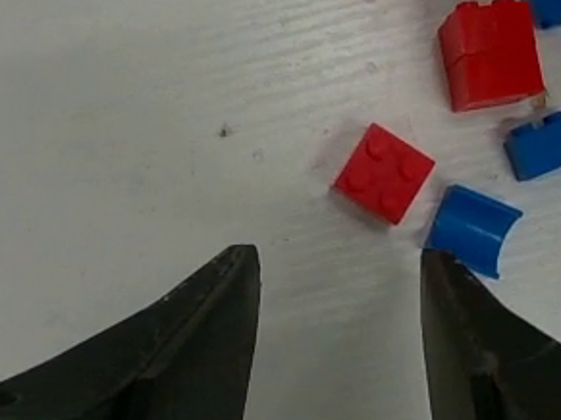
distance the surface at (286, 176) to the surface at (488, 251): 1.8 in.
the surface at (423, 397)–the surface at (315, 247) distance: 1.6 in.
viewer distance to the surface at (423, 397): 6.4 in.
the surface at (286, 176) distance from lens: 6.4 in.
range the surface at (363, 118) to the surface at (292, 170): 0.8 in.
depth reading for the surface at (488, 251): 6.2 in.
